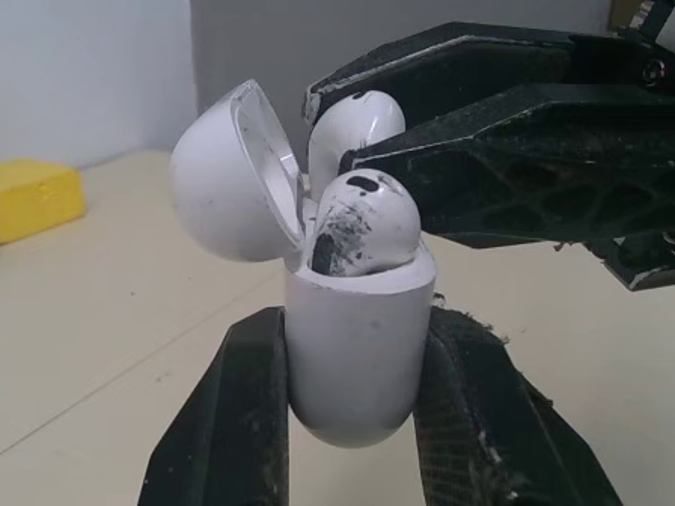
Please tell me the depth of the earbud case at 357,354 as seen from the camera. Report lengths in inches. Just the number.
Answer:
2.9
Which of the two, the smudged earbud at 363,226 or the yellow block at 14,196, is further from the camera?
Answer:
yellow block
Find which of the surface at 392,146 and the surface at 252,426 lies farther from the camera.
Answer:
surface at 392,146
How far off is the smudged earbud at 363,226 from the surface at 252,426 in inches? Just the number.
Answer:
1.1
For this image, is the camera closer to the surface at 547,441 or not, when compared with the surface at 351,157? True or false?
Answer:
true
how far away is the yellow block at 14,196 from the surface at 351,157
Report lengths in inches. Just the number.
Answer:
20.3
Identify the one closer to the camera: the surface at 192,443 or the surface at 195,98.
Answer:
surface at 192,443
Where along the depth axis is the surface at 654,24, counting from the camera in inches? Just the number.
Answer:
4.8
